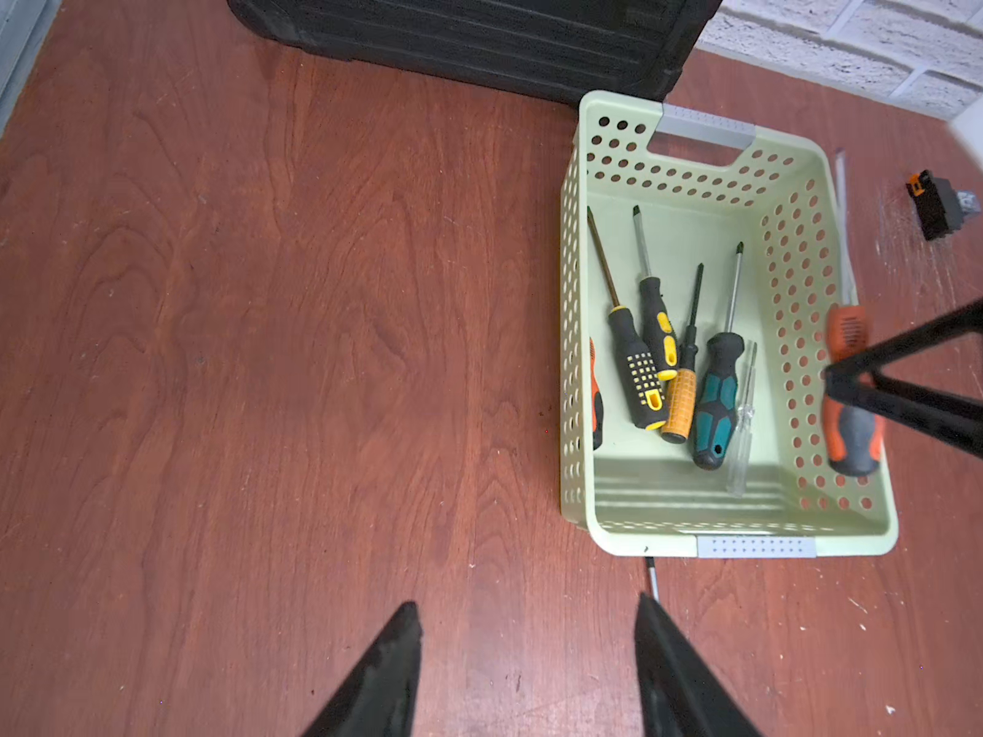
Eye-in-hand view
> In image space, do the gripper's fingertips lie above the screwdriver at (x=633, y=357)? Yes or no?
no
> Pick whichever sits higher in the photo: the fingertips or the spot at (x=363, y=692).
the fingertips
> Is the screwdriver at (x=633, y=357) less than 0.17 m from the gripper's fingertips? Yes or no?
no
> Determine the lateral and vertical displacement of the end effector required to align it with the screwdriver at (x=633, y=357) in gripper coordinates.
0.082 m to the right, 0.043 m down
